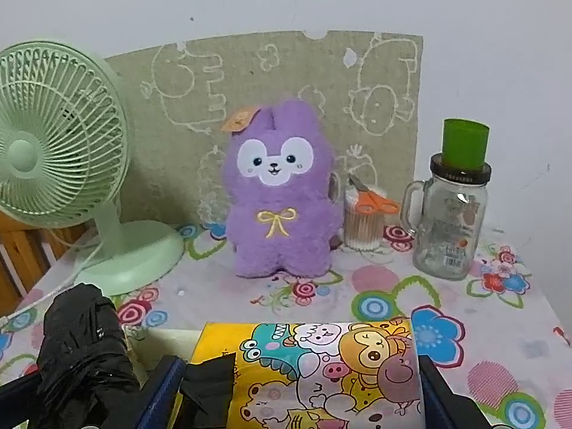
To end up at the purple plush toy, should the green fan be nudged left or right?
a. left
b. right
b.
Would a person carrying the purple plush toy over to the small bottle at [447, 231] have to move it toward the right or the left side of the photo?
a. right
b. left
a.
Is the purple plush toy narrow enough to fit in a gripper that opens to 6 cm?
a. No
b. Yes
a.
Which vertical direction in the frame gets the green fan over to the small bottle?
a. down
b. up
a.
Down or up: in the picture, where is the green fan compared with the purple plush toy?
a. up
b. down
a.
